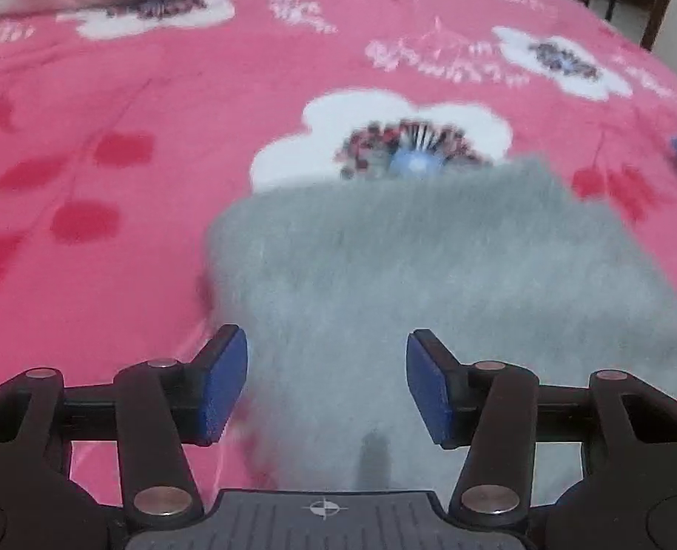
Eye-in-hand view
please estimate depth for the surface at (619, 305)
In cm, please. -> 28.0 centimeters
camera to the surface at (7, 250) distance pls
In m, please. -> 0.293 meters
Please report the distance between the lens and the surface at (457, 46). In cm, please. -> 65.4 centimeters
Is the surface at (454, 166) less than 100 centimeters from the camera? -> yep
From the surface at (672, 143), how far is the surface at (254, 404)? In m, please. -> 0.573 meters
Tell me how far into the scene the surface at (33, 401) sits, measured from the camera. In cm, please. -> 8.3 centimeters
